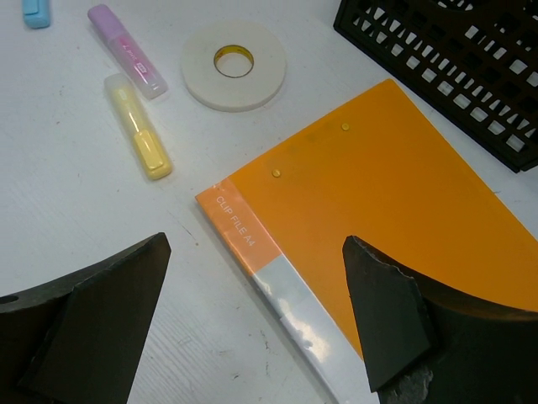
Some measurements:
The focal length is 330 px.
teleop here, will the tape roll at pixel 221,92 fit between the pads at 20 cm open? Return a boolean.
True

Hey, how wide's the yellow highlighter at pixel 120,90? Use centimeters. Use a full sentence.
For the yellow highlighter at pixel 120,90, the width is 2.4 cm.

From the pink highlighter at pixel 114,35, how far is the yellow highlighter at pixel 120,90? Use centimeters. Use a full sentence.
A string stretched from the pink highlighter at pixel 114,35 to the yellow highlighter at pixel 120,90 would measure 6.0 cm.

The tape roll at pixel 221,92 is how far from the camera? Use centimeters. Use a full sentence.
The range from the camera to the tape roll at pixel 221,92 is 33.3 cm.

